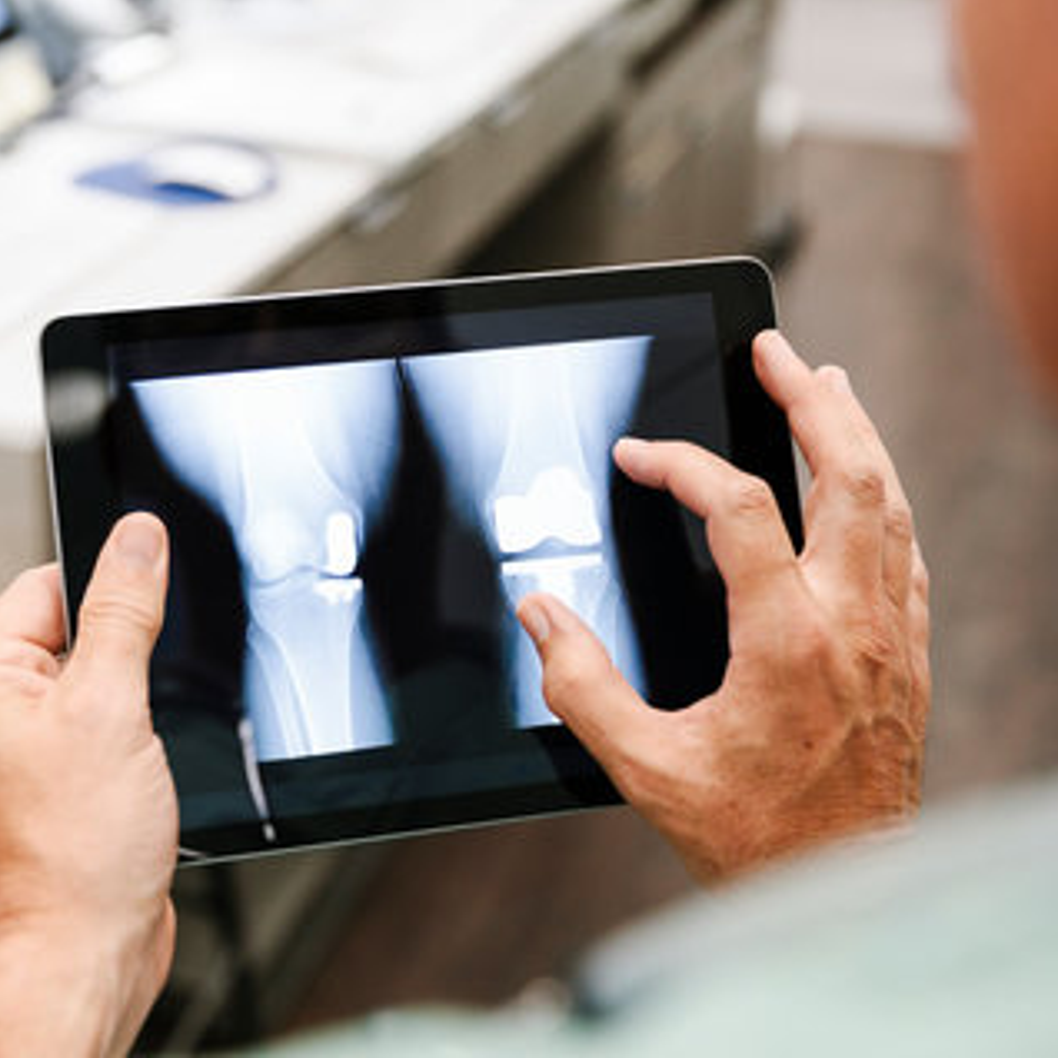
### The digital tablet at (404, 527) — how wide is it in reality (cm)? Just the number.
23.8

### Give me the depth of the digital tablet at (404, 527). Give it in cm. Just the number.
83.0

